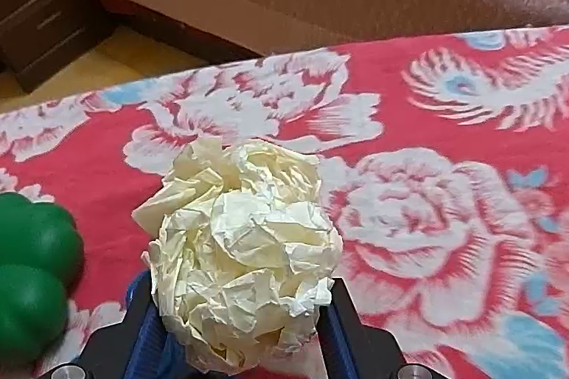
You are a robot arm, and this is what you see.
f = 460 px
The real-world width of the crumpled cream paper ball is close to 5 cm.
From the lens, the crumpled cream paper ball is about 10 cm away.
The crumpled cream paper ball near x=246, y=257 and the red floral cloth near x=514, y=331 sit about 10 cm from each other.
